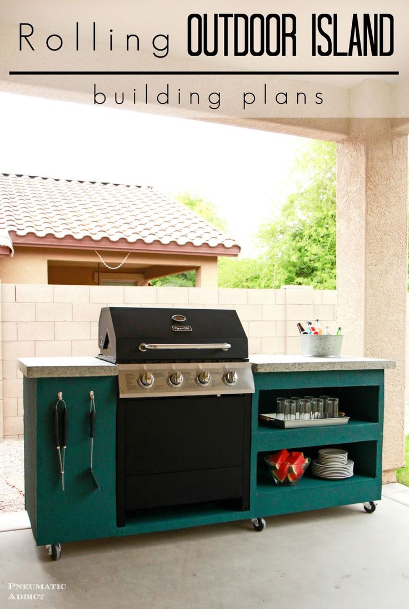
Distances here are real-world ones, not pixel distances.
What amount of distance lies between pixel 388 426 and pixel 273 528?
1.22 metres

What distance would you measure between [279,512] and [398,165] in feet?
7.86

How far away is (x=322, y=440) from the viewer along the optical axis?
10.1 feet

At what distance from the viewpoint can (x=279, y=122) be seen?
359 cm

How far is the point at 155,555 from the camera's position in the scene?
8.49ft

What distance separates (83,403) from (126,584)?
2.59 feet

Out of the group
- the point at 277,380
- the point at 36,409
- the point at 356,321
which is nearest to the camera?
the point at 36,409

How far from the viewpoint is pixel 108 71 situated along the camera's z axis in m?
3.17

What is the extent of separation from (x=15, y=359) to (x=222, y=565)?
123 inches

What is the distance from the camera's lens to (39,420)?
2.49m

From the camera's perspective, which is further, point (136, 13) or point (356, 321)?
point (356, 321)

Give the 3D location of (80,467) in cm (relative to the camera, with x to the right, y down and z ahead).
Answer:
(-57, 75, 255)

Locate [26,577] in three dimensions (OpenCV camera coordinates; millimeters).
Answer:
(-758, 1161, 2352)

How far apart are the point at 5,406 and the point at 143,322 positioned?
276cm

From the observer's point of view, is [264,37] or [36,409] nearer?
[36,409]

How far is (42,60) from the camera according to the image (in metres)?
3.04

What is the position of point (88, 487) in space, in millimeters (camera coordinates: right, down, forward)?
(-536, 846, 2559)

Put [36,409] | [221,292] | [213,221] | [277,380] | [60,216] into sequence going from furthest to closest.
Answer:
[213,221] → [60,216] → [221,292] → [277,380] → [36,409]

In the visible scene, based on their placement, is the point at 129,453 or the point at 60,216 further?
the point at 60,216

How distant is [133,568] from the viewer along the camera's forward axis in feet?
8.02

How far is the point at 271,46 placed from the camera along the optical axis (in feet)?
10.3

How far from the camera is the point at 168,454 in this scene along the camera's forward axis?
2.69 m

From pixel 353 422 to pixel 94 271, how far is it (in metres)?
5.55
